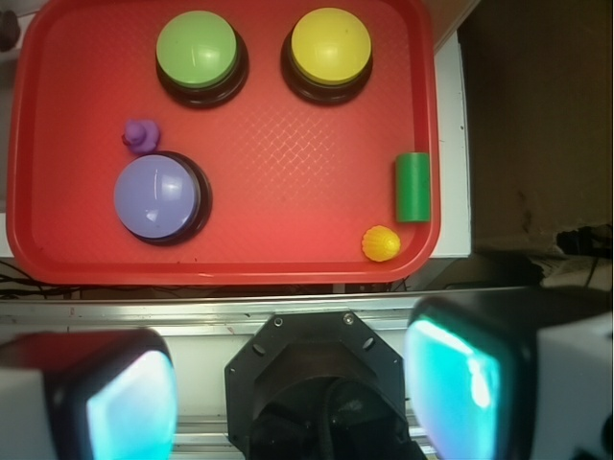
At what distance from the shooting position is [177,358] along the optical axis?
0.280m

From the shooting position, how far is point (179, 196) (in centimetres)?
26.4

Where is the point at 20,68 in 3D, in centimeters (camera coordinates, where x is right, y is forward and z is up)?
(-26.8, 28.0, 16.5)

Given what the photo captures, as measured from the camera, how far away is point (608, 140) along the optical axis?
0.218 meters

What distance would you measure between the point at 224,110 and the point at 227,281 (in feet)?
0.523

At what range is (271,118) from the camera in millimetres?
297

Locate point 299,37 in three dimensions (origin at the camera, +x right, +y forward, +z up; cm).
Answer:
(0.7, 26.8, 17.1)

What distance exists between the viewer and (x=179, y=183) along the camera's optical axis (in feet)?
0.867

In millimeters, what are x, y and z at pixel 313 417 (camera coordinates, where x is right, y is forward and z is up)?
(13, 191, -113)

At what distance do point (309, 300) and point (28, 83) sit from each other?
34.5 cm

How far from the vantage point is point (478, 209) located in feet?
1.035

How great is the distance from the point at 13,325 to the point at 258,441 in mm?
269

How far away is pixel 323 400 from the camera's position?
191 mm

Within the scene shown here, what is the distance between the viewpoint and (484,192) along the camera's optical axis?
0.314m

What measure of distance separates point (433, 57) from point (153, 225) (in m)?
0.306

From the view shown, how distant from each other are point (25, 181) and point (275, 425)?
31.1 cm

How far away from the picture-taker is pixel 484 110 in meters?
0.312

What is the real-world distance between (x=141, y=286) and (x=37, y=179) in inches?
5.80
